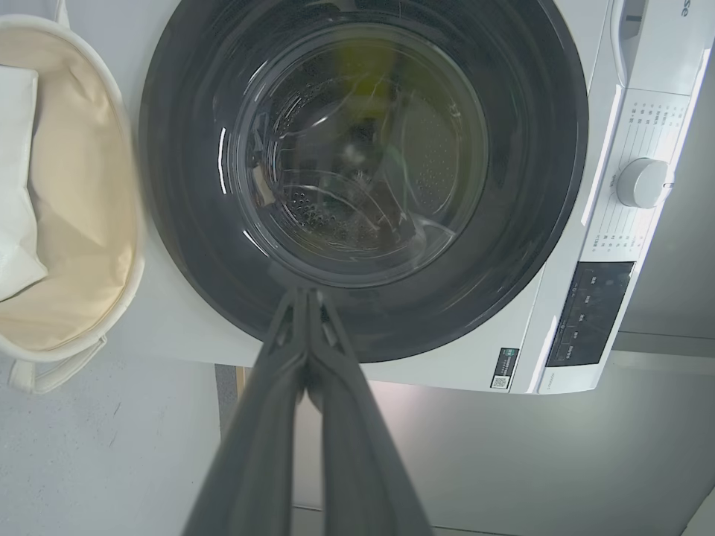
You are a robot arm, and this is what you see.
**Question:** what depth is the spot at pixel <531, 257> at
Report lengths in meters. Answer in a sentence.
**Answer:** Measured from the camera, the spot at pixel <531, 257> is 0.380 m away.

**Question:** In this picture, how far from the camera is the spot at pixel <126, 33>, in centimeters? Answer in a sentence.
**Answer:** The spot at pixel <126, 33> has a depth from the camera of 33.7 cm.

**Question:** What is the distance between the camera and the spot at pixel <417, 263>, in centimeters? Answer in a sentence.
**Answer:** The range from the camera to the spot at pixel <417, 263> is 45.0 cm.

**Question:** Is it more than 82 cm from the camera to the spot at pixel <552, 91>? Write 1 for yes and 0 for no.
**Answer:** 0

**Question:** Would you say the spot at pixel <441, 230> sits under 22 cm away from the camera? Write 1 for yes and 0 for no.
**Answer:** 0

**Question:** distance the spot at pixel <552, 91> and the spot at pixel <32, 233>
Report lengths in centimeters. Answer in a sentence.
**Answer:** The distance of the spot at pixel <552, 91> from the spot at pixel <32, 233> is about 53.5 cm.

